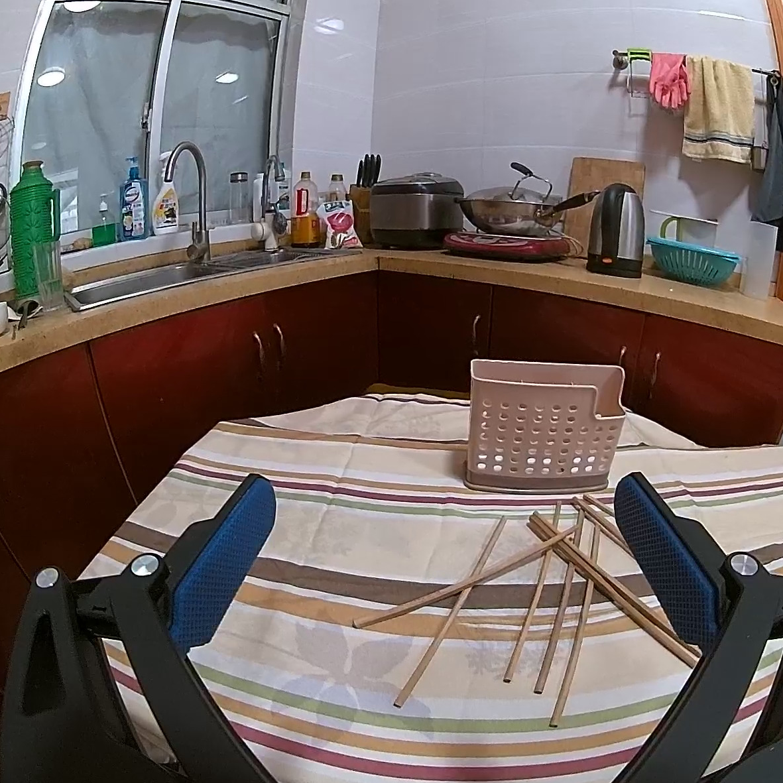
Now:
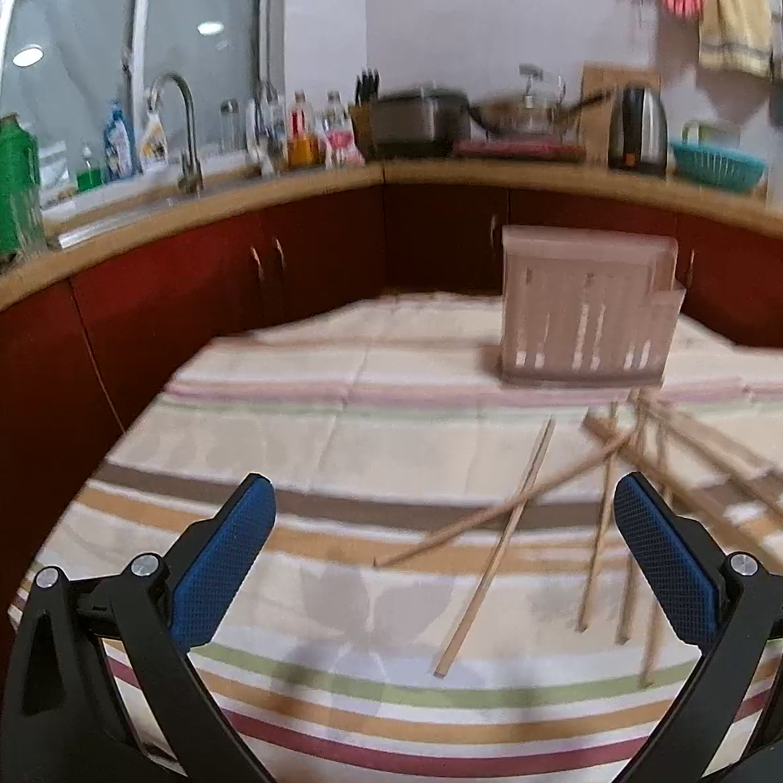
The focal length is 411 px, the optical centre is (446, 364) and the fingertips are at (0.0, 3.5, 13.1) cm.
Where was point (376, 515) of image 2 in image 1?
[356, 588]
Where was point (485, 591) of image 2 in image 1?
[435, 649]
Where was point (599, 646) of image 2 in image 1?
[518, 695]
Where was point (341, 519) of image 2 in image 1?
[328, 590]
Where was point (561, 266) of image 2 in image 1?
[518, 389]
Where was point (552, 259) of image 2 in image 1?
[510, 384]
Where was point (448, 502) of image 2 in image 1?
[412, 581]
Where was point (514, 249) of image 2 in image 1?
[478, 375]
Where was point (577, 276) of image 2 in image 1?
[532, 399]
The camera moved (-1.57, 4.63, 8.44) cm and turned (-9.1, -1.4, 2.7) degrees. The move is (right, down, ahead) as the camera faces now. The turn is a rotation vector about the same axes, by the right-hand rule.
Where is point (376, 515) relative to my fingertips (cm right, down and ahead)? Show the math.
In image 1: (356, 588)
Lens distortion: too large to triangulate
Estimated depth ~ 27.9 cm
Right of the camera ~ -5.0 cm
Down from the camera ~ 10.9 cm
From the fingertips = (right, down, depth) - fingertips = (-5.0, 10.9, 27.9) - (0.0, 3.5, 13.1) = (-5.0, 7.4, 14.8) cm
Would the fingertips close on that exact spot? no
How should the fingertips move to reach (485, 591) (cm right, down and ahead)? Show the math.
In image 1: (435, 649)
Lens distortion: too large to triangulate
Estimated depth ~ 22.5 cm
Right of the camera ~ 2.4 cm
Down from the camera ~ 14.0 cm
From the fingertips = (right, down, depth) - fingertips = (2.4, 14.0, 22.5) - (0.0, 3.5, 13.1) = (2.4, 10.5, 9.4) cm
Would the fingertips close on that exact spot? no
